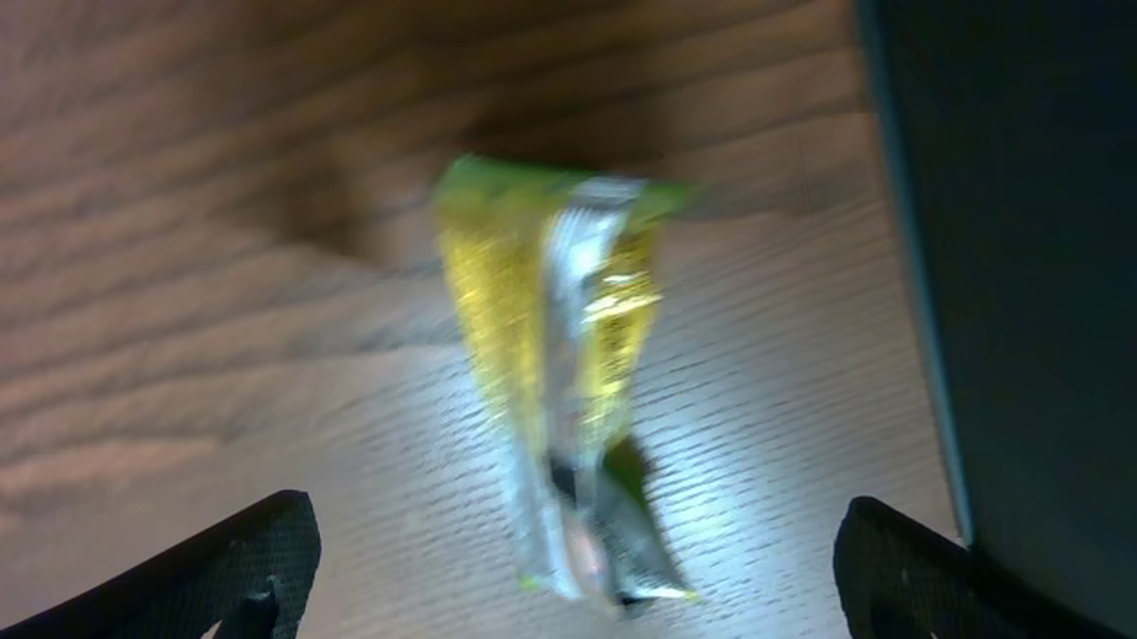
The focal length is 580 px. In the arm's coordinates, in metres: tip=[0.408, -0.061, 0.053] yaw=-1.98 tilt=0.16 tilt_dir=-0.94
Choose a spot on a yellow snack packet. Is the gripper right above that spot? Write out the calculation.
Yellow snack packet: pixel (546, 236)
Spot straight below the gripper: (557, 439)
Error right in the image ≈ -0.003 m
Error up in the image ≈ 0.042 m
Image right, in the arm's axes = (cos(yaw), sin(yaw)) = (cos(-1.98), sin(-1.98)) = (-0.398, -0.917)
Image up, in the arm's axes = (-sin(yaw), cos(yaw)) = (0.917, -0.398)
Move = error right × image right + error up × image up = -0.003 × (-0.398, -0.917) + 0.042 × (0.917, -0.398) = (0.040, -0.014) m
New position = tip + move = (0.408, -0.061) + (0.040, -0.014) = (0.448, -0.075) m
Length of the move = √(0.040² + (-0.014)²) = 0.042 m
Lined up (within 0.02 m)? 0.042 ≥ 0.02, so no
